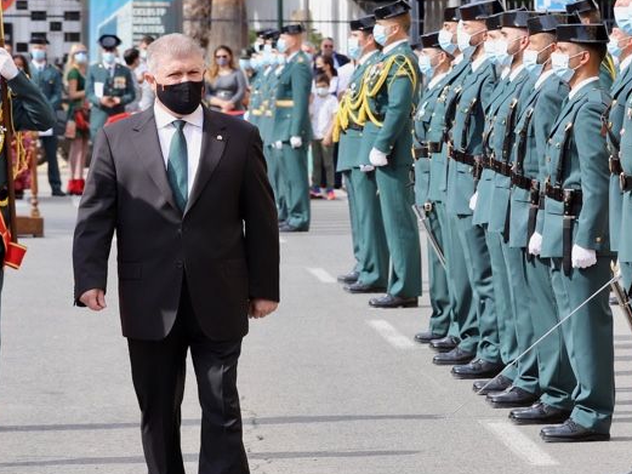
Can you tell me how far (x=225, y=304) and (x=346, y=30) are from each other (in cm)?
3217

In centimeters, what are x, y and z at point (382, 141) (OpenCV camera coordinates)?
(49, -71, 1673)

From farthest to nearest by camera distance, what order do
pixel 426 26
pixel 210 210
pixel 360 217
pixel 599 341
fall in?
pixel 426 26
pixel 360 217
pixel 599 341
pixel 210 210

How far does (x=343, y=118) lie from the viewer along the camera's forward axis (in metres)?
18.0

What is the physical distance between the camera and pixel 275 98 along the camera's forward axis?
24096mm

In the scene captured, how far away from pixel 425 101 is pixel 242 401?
345 cm

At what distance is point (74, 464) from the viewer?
34.5 ft

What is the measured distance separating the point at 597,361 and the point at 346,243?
1142cm

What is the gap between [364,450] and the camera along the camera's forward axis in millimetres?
10819

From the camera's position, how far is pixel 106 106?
28735 millimetres

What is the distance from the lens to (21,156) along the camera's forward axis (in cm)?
1386

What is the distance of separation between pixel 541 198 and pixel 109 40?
18.4 metres

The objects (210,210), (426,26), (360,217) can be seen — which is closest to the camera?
(210,210)

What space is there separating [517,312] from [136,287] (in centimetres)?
416

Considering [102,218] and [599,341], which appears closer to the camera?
[102,218]

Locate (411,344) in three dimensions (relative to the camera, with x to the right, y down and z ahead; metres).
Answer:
(0.63, 0.71, 14.85)

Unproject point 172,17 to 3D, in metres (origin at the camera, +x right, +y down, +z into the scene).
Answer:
(-2.06, -3.17, 32.95)

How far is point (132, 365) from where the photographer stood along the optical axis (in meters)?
8.47

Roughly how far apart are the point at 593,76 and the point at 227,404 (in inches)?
127

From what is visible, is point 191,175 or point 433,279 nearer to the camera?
point 191,175

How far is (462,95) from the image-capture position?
1376 cm

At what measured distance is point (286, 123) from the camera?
23854 mm

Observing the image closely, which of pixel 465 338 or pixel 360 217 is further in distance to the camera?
pixel 360 217
